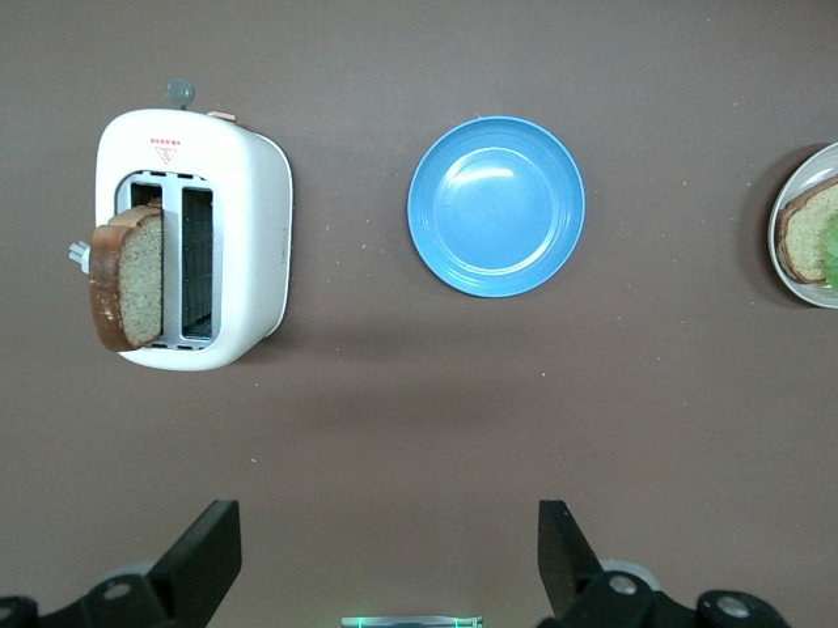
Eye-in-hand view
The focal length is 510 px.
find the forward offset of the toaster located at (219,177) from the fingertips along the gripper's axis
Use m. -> About 0.265 m
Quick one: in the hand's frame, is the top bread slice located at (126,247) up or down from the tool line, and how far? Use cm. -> Up 9.6 cm
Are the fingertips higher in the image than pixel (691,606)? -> Yes
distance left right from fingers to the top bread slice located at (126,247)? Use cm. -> Left 20.5 cm
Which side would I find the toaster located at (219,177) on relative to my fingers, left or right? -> Left
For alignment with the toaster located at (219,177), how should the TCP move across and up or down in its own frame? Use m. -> Left 0.158 m; up 0.157 m
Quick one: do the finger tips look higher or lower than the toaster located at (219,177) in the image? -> Lower
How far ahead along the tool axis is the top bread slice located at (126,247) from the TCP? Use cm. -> About 20.9 cm
